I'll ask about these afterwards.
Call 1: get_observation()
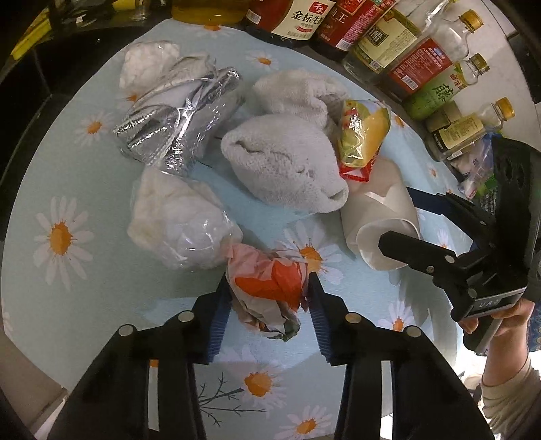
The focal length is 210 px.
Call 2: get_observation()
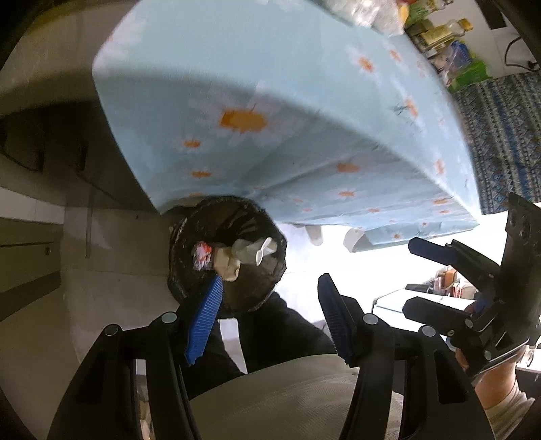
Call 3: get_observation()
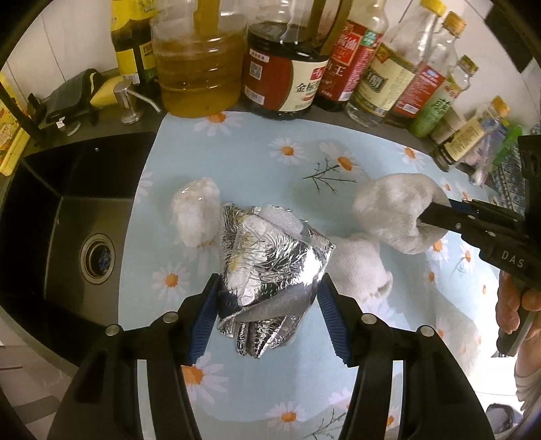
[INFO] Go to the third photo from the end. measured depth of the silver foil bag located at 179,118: 8.6 centimeters
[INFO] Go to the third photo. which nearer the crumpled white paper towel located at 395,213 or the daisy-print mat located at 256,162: the crumpled white paper towel
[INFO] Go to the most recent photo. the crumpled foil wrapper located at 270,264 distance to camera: 10.0 centimeters
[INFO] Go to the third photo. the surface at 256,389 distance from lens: 14.8 centimeters
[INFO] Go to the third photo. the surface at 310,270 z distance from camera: 10.4 centimeters
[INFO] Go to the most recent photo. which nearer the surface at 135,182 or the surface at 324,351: the surface at 324,351
